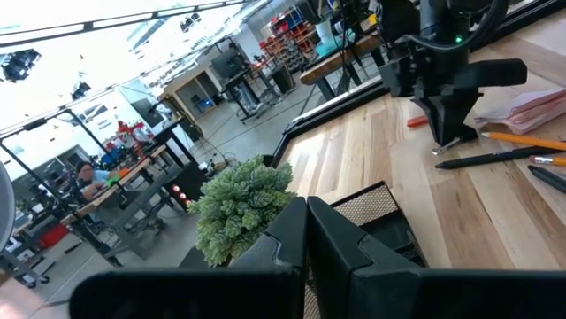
To get closer to the orange pencil at pixel (523, 140), which way should the gripper slide sideways in the camera's view, left or right?
Right
To set a sponge in the same half of the image as the black pen at pixel (549, 177), should the robot put it in the left or right half?
Right
